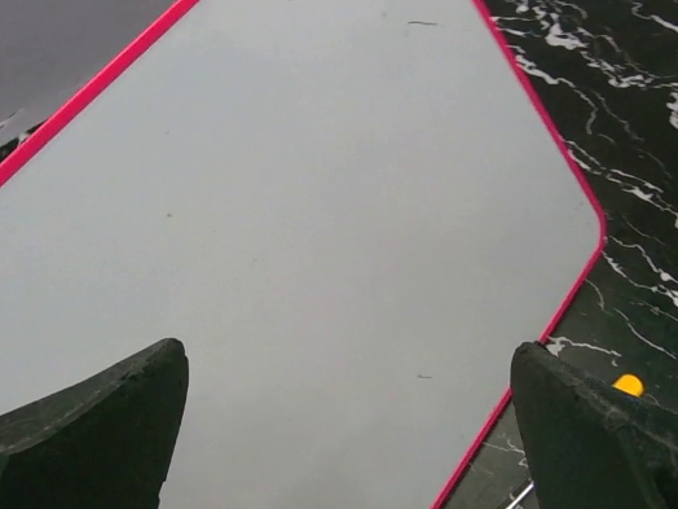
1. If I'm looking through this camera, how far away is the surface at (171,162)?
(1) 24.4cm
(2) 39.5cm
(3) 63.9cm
(1) 24.4cm
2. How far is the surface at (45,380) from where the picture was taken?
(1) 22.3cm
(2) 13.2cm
(1) 22.3cm
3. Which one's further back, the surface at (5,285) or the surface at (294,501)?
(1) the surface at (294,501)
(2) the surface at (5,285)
(1) the surface at (294,501)
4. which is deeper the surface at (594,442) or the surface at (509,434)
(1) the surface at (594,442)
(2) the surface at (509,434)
(2) the surface at (509,434)
